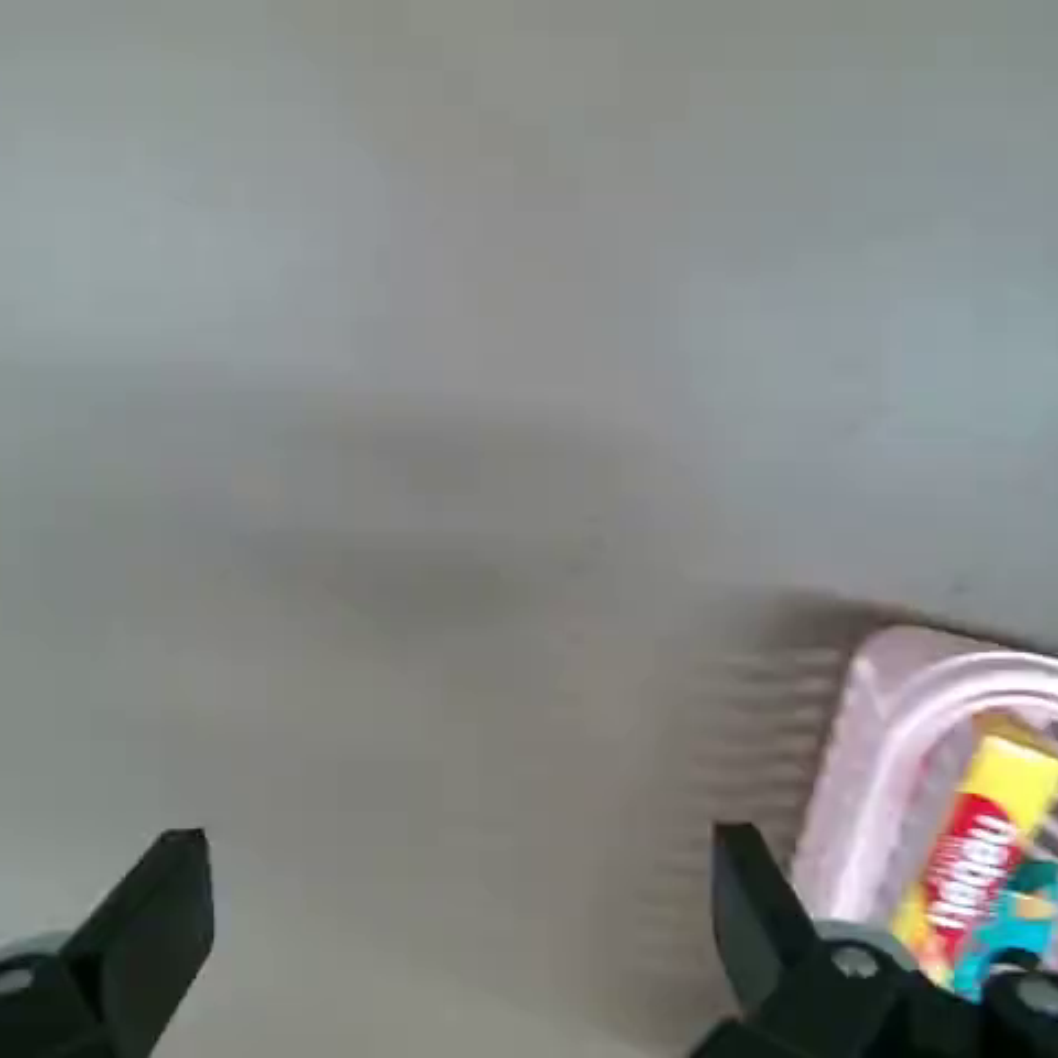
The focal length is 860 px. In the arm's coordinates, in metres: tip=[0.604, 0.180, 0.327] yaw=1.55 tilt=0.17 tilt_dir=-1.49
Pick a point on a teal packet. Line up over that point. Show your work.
Teal packet: pixel (1012, 924)
Where the gripper would land: (603, 554)
Error right in the picture ≈ 0.208 m
Error up in the picture ≈ -0.181 m
Picture right, in the arm's axes = (cos(yaw), sin(yaw)) = (cos(1.55), sin(1.55)) = (0.021, 1.000)
Picture up, in the arm's axes = (-sin(yaw), cos(yaw)) = (-1.000, 0.021)
Move = error right × picture right + error up × picture up = 0.208 × (0.021, 1.000) + (-0.181) × (-1.000, 0.021) = (0.185, 0.204) m
Target = tip + move = (0.604, 0.180) + (0.185, 0.204) = (0.789, 0.384) m
Distance to move = √(0.185² + 0.204²) = 0.275 m
Already lined up (within 0.02 m)? 0.275 ≥ 0.02, so no
